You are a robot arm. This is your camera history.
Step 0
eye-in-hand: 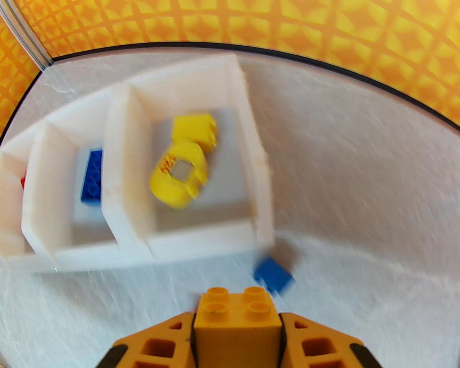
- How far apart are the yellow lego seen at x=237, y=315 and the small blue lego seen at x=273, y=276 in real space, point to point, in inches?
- 4.6 inches
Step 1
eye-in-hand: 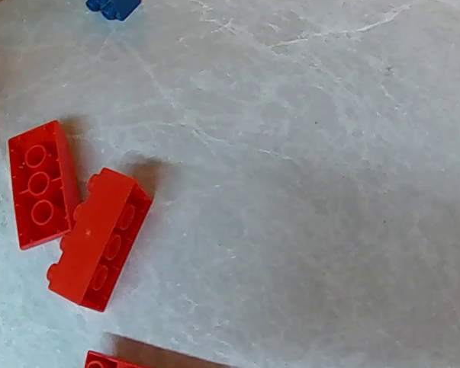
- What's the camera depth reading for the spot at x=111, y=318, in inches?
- 9.7 inches
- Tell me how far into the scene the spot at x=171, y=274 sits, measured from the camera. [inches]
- 9.9 inches
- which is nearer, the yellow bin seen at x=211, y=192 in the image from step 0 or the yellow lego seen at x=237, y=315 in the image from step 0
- The yellow lego
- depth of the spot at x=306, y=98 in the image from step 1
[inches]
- 11.0 inches
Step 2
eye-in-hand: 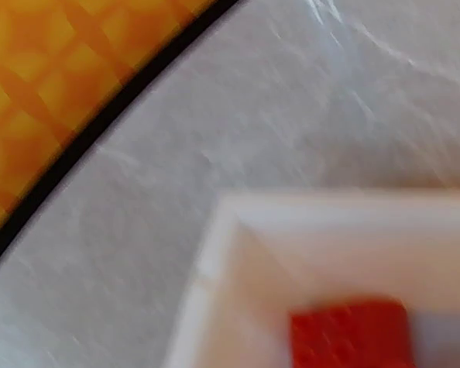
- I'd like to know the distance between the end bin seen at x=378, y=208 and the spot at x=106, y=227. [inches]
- 8.9 inches
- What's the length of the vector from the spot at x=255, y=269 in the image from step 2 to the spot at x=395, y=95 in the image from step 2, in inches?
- 6.2 inches
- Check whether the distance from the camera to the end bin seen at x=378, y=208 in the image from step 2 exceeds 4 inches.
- Yes
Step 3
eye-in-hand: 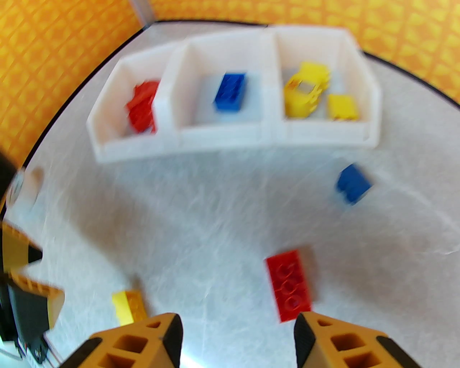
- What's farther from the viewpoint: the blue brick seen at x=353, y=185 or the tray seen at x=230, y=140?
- The tray
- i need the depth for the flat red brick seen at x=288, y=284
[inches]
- 8.3 inches
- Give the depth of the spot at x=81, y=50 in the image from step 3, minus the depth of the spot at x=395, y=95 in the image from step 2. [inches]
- 5.3 inches
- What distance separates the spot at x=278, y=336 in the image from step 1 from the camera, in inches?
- 9.3 inches
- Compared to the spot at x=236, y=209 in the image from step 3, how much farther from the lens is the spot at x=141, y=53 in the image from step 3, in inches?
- 1.6 inches
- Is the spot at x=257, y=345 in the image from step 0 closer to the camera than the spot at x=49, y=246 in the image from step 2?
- Yes
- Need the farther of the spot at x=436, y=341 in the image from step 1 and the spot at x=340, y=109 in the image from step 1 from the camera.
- The spot at x=340, y=109 in the image from step 1
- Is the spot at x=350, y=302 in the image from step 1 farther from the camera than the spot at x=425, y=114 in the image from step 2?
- No
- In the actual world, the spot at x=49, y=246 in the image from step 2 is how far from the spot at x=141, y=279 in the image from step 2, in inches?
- 4.0 inches
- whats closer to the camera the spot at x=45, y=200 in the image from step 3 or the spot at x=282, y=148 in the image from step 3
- The spot at x=282, y=148 in the image from step 3
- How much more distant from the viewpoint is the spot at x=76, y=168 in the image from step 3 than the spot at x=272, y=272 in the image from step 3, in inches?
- 5.4 inches
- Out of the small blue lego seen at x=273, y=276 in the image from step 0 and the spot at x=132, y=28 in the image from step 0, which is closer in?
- The small blue lego seen at x=273, y=276 in the image from step 0
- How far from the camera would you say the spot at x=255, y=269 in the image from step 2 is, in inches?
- 8.0 inches
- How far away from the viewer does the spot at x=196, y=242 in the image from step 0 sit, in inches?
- 7.8 inches
